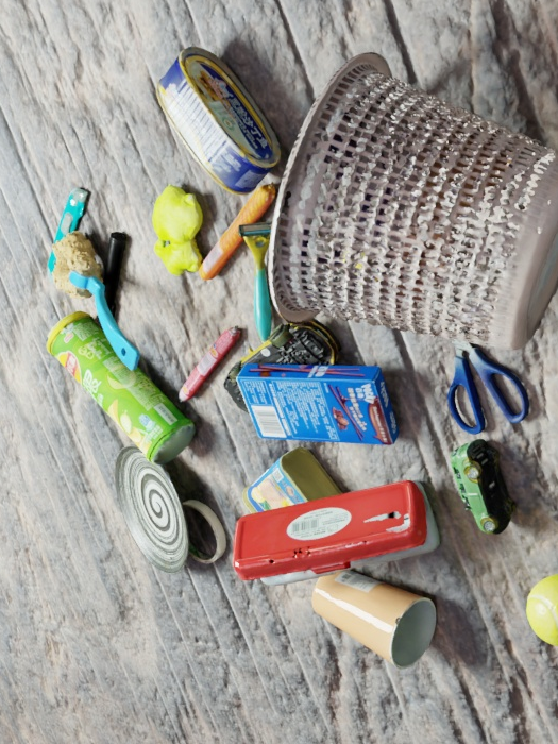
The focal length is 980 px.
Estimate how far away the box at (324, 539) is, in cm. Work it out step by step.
Opposite edges: (232, 557), (433, 513)
Real size ~ 21.2 cm
Size in the image = sqrt((433 - 232)**2 + (557 - 513)**2) = 206 px
Distance from the camera = focal length * real size / size in the image = 980 * 21.2 / 206 = 100.9 cm
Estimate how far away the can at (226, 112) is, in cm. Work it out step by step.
Opposite edges: (173, 62), (261, 181)
Real size ~ 14.5 cm
Size in the image = sqrt((261 - 173)**2 + (181 - 62)**2) = 148 px
Distance from the camera = focal length * real size / size in the image = 980 * 14.5 / 148 = 96.0 cm
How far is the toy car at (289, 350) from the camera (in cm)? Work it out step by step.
Opposite edges: (225, 388), (332, 332)
Real size ~ 12.8 cm
Size in the image = sqrt((332 - 225)**2 + (388 - 332)**2) = 121 px
Distance from the camera = focal length * real size / size in the image = 980 * 12.8 / 121 = 103.7 cm
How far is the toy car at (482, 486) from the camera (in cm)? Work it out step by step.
Opposite edges: (468, 442), (498, 533)
Real size ~ 9.1 cm
Size in the image = sqrt((498 - 468)**2 + (533 - 442)**2) = 96 px
Distance from the camera = focal length * real size / size in the image = 980 * 9.1 / 96 = 92.9 cm
